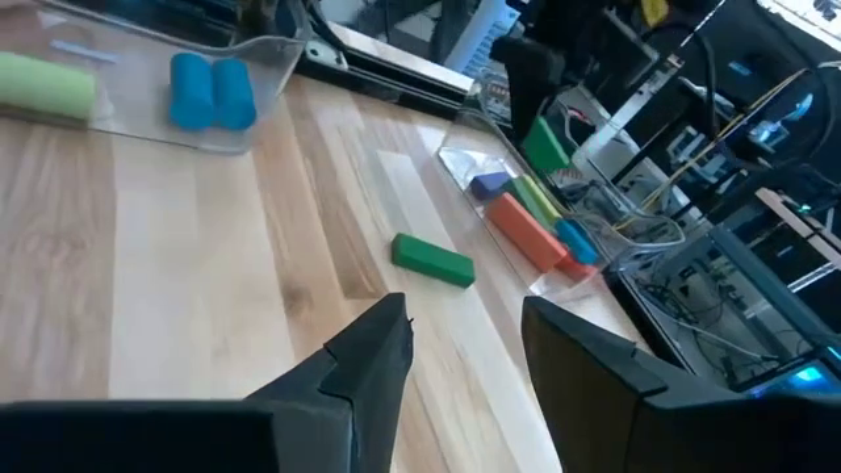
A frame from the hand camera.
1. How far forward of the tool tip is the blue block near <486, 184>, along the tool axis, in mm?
Along the gripper's pointing direction, the blue block near <486, 184> lies ahead of the fingertips by 379 mm.
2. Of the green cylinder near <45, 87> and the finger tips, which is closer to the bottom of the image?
The finger tips are nearer the bottom of the image than the green cylinder near <45, 87>.
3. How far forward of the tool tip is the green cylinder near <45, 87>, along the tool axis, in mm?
Along the gripper's pointing direction, the green cylinder near <45, 87> lies ahead of the fingertips by 163 mm.
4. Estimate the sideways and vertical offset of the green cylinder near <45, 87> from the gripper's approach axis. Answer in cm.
The sideways and vertical offset from the gripper's axis to the green cylinder near <45, 87> is 23 cm to the left and 5 cm up.
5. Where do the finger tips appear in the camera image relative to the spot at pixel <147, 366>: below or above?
In the camera image, the finger tips are above the spot at pixel <147, 366>.
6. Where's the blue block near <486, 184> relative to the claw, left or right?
The blue block near <486, 184> is positioned to the gripper's right.
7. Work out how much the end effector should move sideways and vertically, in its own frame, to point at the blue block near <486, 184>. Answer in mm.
The sideways and vertical offset from the gripper's axis to the blue block near <486, 184> is 56 mm to the right and 57 mm down.
